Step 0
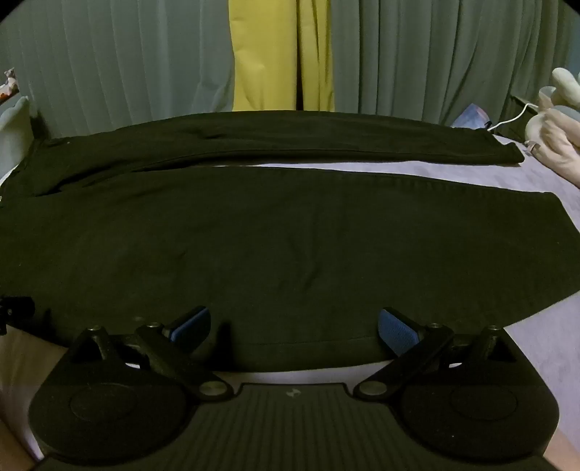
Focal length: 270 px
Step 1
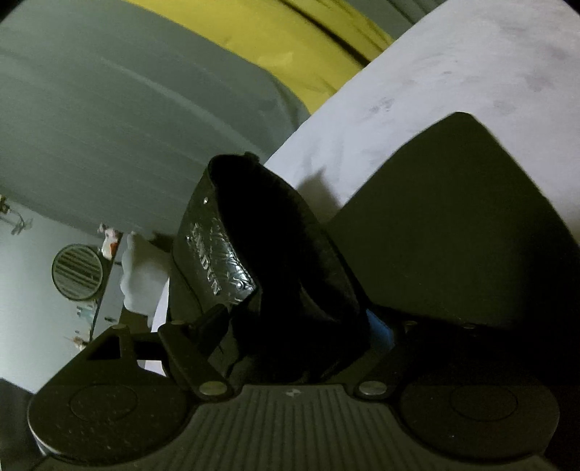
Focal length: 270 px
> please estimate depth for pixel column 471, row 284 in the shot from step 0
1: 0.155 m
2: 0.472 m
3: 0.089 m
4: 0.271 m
1
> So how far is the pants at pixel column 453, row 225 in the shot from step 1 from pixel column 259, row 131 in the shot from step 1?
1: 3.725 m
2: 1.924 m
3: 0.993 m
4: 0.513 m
3
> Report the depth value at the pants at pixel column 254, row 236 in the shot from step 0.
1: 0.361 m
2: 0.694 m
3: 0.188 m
3
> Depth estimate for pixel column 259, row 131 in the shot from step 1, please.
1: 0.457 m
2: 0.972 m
2
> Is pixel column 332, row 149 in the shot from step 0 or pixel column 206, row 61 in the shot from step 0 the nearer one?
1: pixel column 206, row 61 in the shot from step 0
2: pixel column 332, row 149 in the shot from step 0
2
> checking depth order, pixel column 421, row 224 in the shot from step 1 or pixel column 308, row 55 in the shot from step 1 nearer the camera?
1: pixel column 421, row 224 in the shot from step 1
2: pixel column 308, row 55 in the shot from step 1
1
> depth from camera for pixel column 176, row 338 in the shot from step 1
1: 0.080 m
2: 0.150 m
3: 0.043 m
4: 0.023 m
1
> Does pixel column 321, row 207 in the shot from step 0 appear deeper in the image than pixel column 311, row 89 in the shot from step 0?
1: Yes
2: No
2
